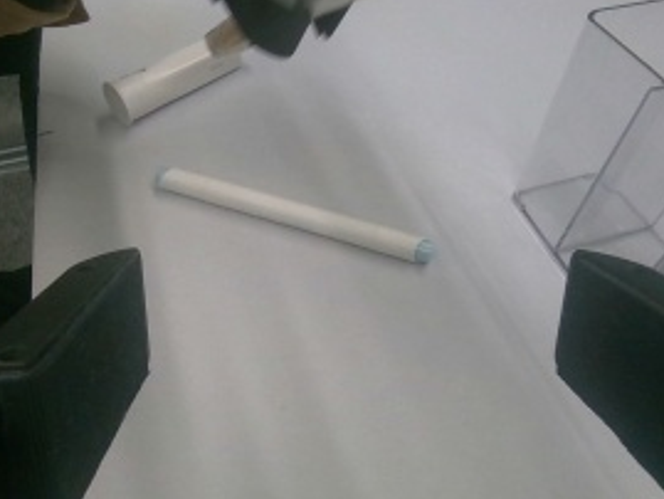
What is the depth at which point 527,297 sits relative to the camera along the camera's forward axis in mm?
254

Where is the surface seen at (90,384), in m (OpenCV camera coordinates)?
(-0.035, 0.019, 0.074)

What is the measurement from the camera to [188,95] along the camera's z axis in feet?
1.091

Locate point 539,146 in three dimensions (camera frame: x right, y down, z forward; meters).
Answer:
(0.099, -0.049, 0.263)

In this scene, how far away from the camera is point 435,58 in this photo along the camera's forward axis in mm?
371

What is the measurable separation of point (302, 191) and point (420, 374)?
11.6 cm

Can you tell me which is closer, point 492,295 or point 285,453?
point 285,453

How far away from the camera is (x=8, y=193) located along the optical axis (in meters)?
1.130

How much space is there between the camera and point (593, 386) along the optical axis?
0.088 m

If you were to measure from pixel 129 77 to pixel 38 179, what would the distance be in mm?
78

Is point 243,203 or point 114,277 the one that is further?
point 243,203

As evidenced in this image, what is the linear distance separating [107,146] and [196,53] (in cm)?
8.2

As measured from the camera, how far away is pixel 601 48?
8.26 inches

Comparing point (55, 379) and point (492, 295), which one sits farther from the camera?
point (492, 295)

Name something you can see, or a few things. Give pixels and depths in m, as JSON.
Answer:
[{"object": "white stick", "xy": [290, 213], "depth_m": 0.264}]

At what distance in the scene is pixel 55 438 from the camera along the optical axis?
65 mm

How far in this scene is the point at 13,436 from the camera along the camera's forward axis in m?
0.061

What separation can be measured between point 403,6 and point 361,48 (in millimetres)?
67
